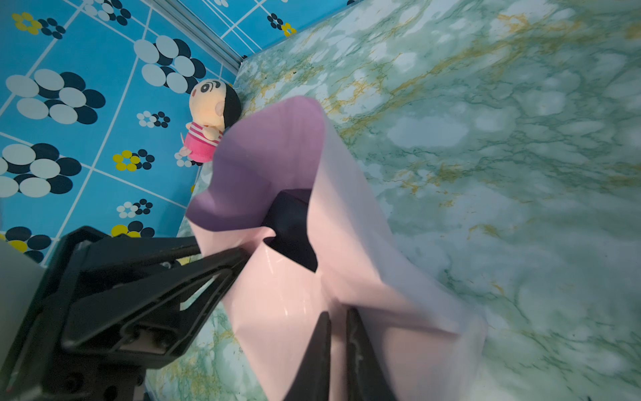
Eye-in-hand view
From where the camera is, is point (460,102) the more distant one compared to point (221,327)? (Y/N)
N
Depth-wise, point (554,341) or point (287,270): which comes first?
point (287,270)
Am I right that point (576,27) is closer to the camera than point (189,163), or not? (Y/N)
Y
Estimate how far from the lens point (494,229) is. Give it in cm.
about 18.6 cm
Distance, point (287,270) to point (460,102)? Give it in cm.
about 23.5 cm
Calculate the distance from point (221,327) to point (554,341). Give it in cm.
about 38.8 cm
